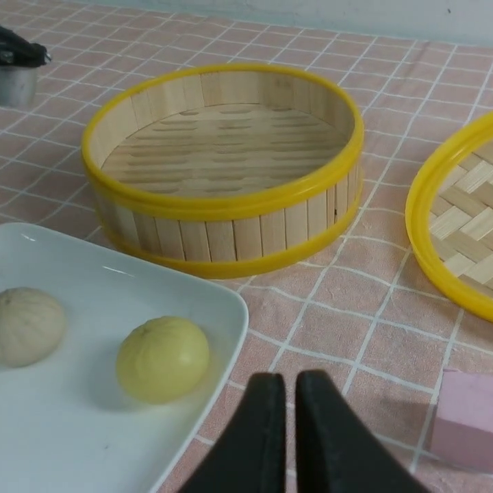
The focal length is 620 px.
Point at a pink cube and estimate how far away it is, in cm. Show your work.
Position in the image: (472, 418)
Opposite edges: (463, 466), (480, 375)
Span in pixels = sqrt((480 - 463)^2 + (466 - 375)^2) = 93 px
Real span ≈ 4.8 cm
Distance = focal length * real span / span in pixels = 620 * 4.8 / 93 = 32.0 cm
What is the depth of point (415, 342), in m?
0.391
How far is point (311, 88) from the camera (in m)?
0.547
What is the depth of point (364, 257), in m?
0.456
